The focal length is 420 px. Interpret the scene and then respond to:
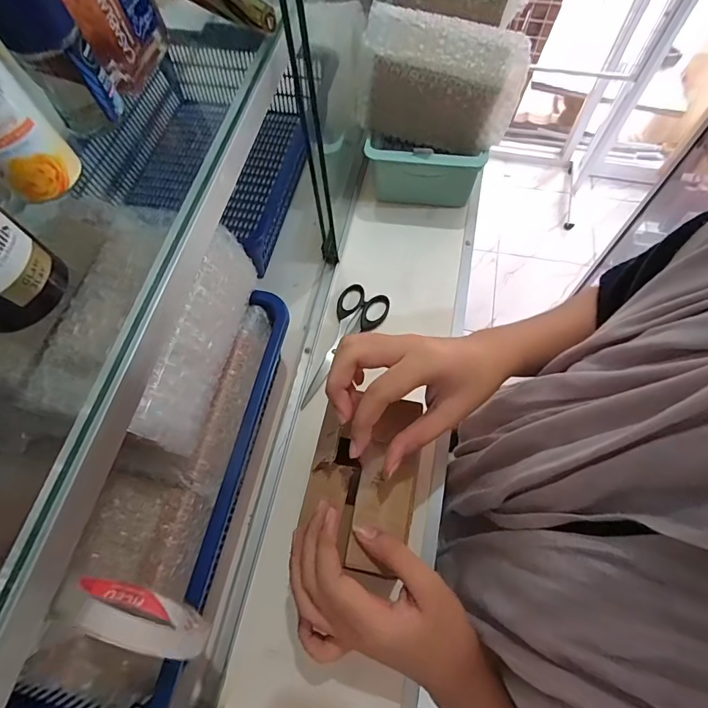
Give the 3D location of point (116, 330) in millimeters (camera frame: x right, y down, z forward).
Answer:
(-159, -16, 283)

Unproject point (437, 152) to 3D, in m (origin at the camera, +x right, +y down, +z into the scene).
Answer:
(0.093, -0.223, 0.457)

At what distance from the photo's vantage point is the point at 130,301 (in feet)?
0.95

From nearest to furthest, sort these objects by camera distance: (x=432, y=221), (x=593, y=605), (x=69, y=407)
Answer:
(x=593, y=605), (x=69, y=407), (x=432, y=221)

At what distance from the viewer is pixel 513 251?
174.2cm

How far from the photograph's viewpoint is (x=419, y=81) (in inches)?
16.23

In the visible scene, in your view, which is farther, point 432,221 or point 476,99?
point 432,221

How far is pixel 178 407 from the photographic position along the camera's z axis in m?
0.29

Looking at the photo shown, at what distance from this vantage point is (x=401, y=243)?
1.690ft

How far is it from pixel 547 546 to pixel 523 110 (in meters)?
2.76

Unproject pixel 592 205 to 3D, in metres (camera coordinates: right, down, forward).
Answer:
(1.074, -0.668, 1.854)

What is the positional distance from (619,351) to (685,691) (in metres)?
0.17

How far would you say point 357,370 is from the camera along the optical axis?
10.91 inches

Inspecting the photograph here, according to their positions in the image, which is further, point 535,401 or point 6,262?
point 535,401

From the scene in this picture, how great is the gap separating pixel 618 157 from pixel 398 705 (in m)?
2.28

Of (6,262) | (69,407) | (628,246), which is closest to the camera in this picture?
(6,262)

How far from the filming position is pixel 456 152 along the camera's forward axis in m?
0.47

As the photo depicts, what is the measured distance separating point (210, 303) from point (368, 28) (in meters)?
0.32

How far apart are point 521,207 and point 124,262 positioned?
187.3 cm

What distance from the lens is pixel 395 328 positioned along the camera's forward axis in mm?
470

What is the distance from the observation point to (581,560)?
9.47 inches

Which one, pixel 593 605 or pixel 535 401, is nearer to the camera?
pixel 593 605

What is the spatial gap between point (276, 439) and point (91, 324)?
21.7cm
